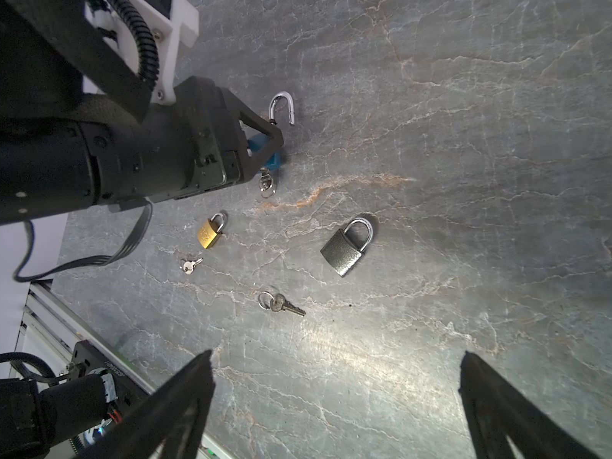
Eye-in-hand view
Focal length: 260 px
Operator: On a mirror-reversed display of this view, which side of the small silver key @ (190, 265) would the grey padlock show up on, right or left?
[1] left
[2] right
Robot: 1
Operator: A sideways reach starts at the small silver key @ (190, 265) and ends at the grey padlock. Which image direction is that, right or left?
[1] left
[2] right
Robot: 2
